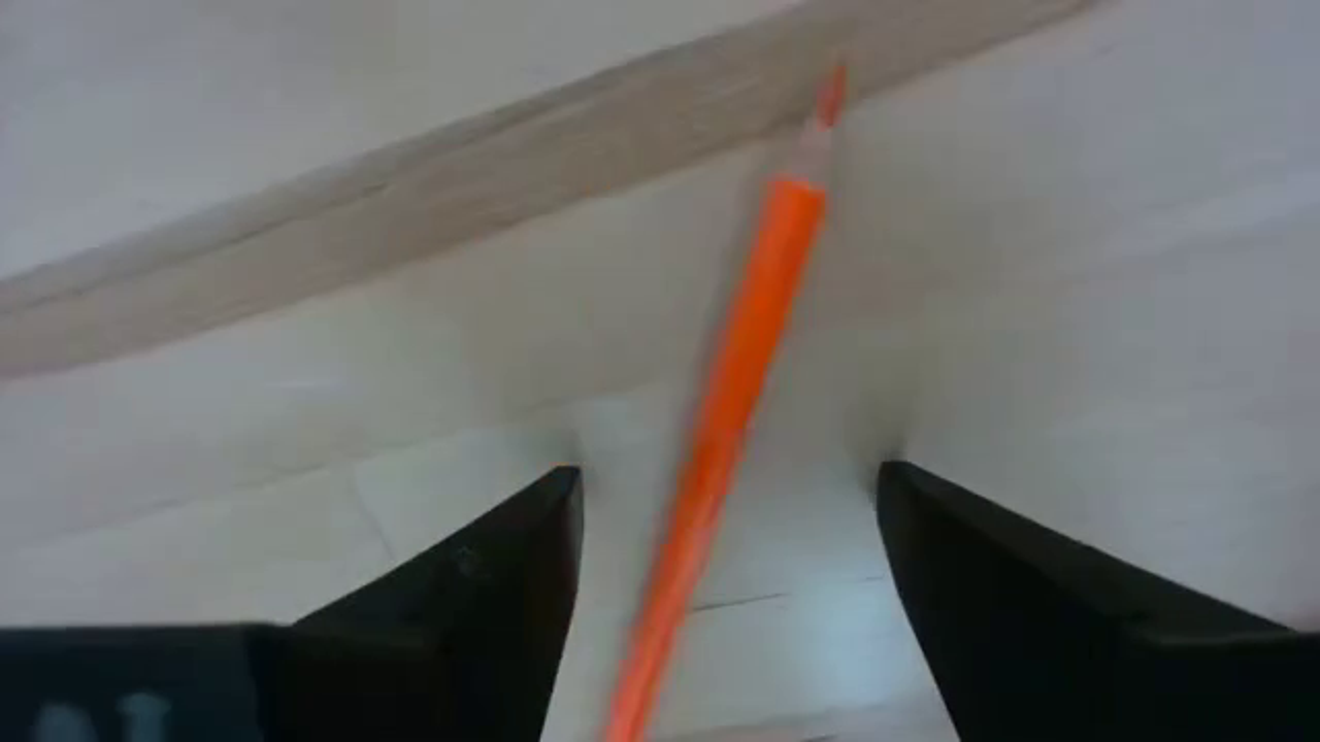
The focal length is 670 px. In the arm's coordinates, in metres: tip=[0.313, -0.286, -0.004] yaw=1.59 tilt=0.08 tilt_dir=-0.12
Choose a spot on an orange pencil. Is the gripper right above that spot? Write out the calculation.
Orange pencil: at (735, 392)
Where the gripper would land: (728, 493)
Gap right in the picture ≈ 0.000 m
Gap up in the picture ≈ 0.019 m
Picture right, in the arm's axes = (cos(yaw), sin(yaw)) = (cos(1.59), sin(1.59)) = (-0.019, 1.000)
Picture up, in the arm's axes = (-sin(yaw), cos(yaw)) = (-1.000, -0.019)
Move = gap right * picture right + gap up * picture up = 0.000 * (-0.019, 1.000) + 0.019 * (-1.000, -0.019) = (-0.019, 0.000) m
Goal = tip + move = (0.313, -0.286) + (-0.019, 0.000) = (0.294, -0.286) m
Length of the move = sqrt((-0.019)^2 + 0.000^2) = 0.019 m
Lined up (within 0.02 m)? 0.019 < 0.02, so yes
